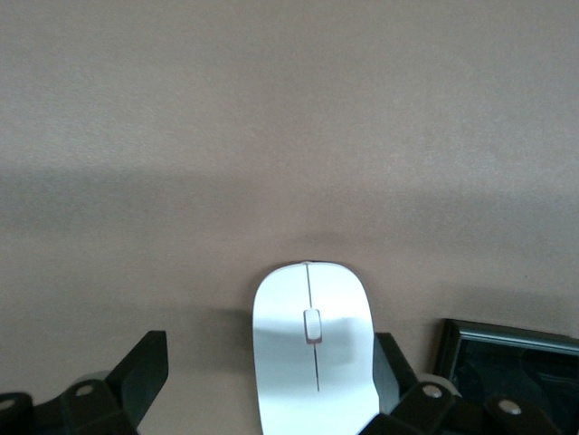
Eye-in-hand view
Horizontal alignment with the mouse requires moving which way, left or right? right
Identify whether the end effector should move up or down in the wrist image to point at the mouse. up
